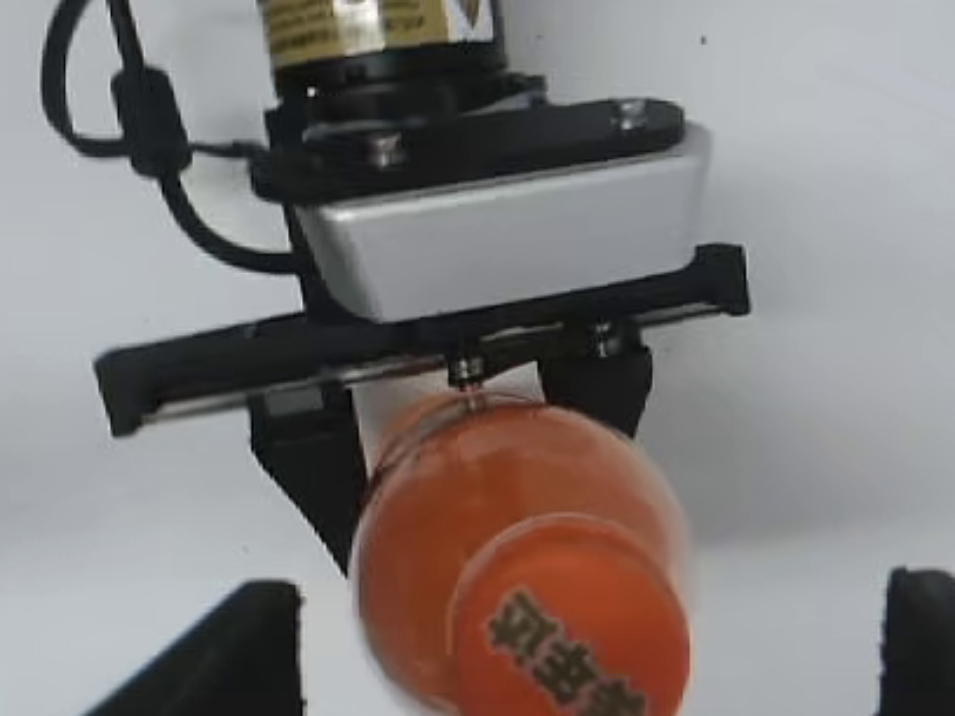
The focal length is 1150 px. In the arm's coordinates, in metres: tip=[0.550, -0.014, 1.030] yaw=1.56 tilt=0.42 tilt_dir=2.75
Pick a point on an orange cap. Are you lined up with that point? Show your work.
Orange cap: at (566, 651)
Spot straight below the gripper: (566, 620)
Gap right in the picture ≈ 0.000 m
Gap up in the picture ≈ -0.004 m
Picture right, in the arm's axes = (cos(yaw), sin(yaw)) = (cos(1.56), sin(1.56)) = (0.011, 1.000)
Picture up, in the arm's axes = (-sin(yaw), cos(yaw)) = (-1.000, 0.011)
Move = gap right × picture right + gap up × picture up = 0.000 × (0.011, 1.000) + (-0.004) × (-1.000, 0.011) = (0.004, 0.000) m
Target = tip + move = (0.550, -0.014) + (0.004, 0.000) = (0.554, -0.014) m
Length of the move = √(0.004² + 0.000²) = 0.004 m
Lined up (within 0.02 m)? 0.004 < 0.02, so yes
